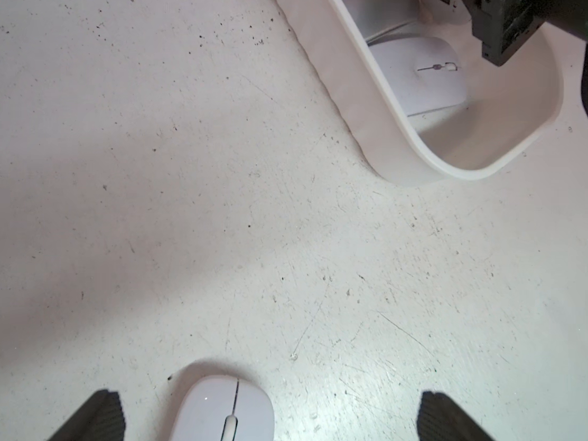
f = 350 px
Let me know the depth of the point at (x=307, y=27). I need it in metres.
0.247 m

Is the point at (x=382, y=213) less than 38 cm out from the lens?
Yep

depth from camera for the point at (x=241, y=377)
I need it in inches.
8.5 in

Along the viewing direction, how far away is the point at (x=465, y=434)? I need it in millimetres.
83 mm

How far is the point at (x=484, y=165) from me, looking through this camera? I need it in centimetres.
23.5 cm

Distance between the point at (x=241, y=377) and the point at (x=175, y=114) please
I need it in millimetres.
161 mm

